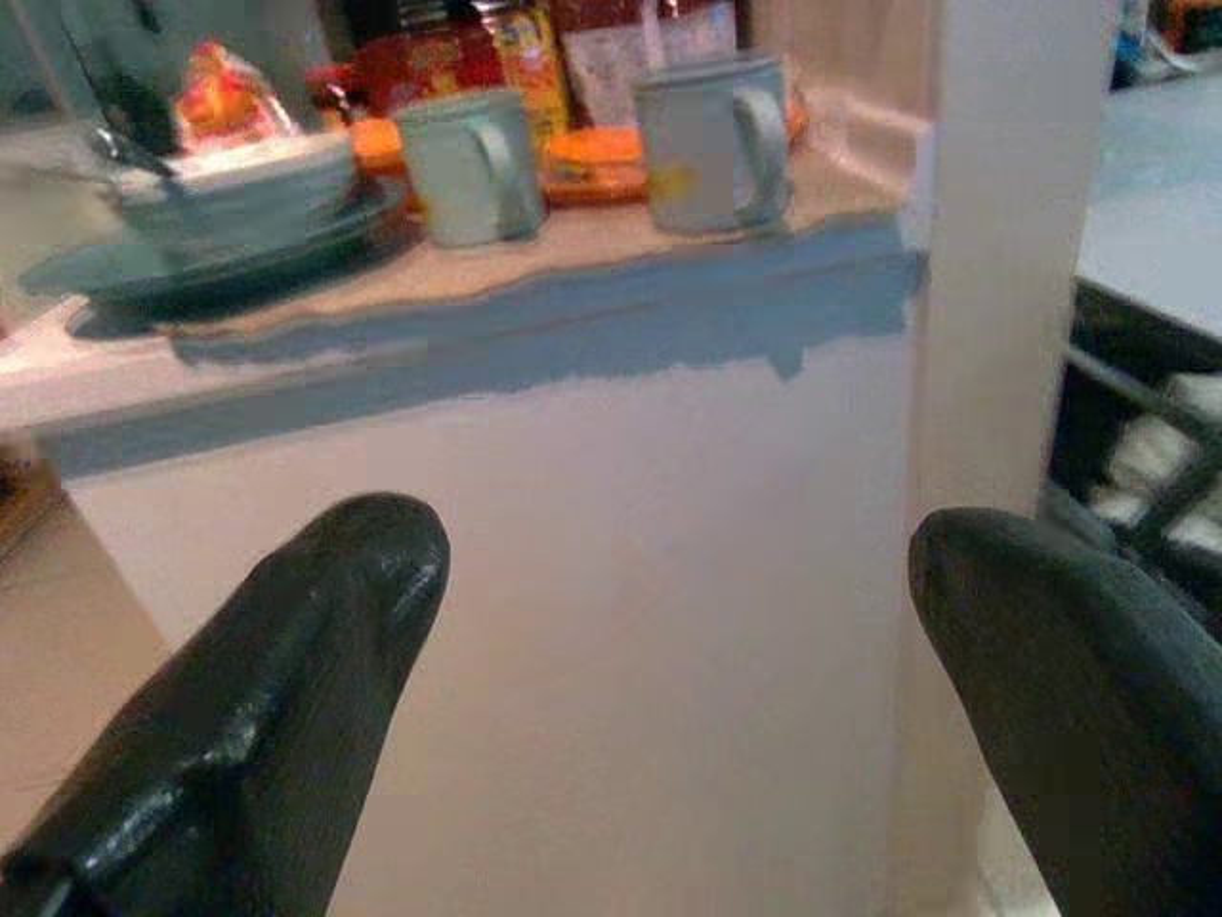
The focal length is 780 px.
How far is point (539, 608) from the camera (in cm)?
54.9
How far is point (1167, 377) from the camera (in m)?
0.46
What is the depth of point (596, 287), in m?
0.41
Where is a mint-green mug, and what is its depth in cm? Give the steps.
Location: (468, 148)
Edge pixels: (413, 182), (533, 158)
Apparent span = √((533 − 413)² + (182 − 158)²) = 122 px
Actual span ≈ 7.1 cm
Depth = focal length × actual span / apparent span = 780 × 7.1 / 122 = 45.4 cm
